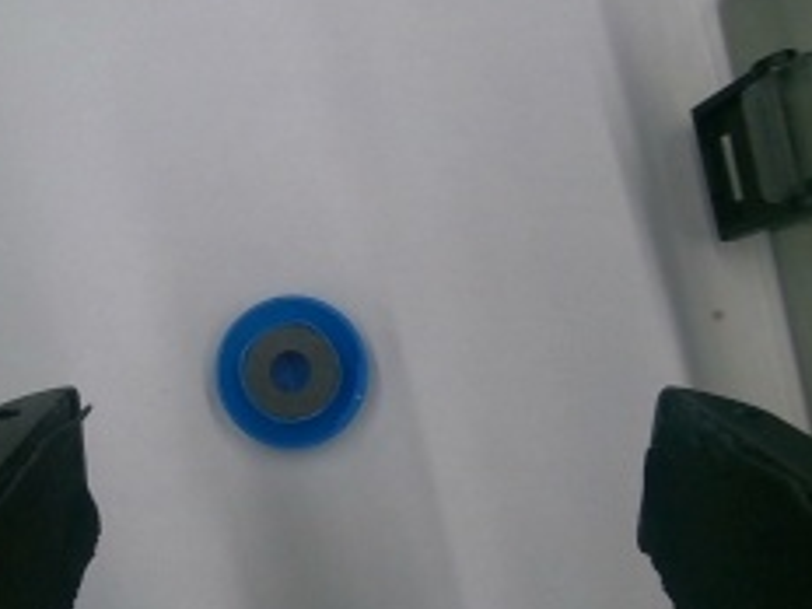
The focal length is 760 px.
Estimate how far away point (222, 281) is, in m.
0.155
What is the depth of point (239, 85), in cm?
15.6
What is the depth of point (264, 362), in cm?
14.5
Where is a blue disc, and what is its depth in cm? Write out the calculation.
Location: (295, 362)
Edges: (218, 372), (365, 372)
Size in the image = 365 − 218 = 147 px
True size ≈ 2.8 cm
Depth = focal length × true size ÷ size in the image = 760 × 2.8 ÷ 147 = 14.5 cm
